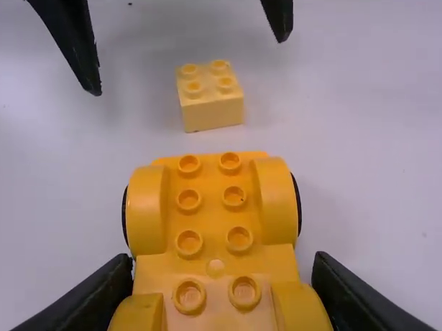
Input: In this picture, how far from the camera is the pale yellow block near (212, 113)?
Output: Approx. 5.8 in.
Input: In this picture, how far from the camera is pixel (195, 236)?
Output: Approx. 3.6 in.
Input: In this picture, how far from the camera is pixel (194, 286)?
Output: Approx. 3.2 in.
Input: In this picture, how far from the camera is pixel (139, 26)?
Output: Approx. 9.1 in.
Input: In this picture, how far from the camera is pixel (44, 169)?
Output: Approx. 5.5 in.
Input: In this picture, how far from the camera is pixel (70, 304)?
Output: Approx. 2.4 in.
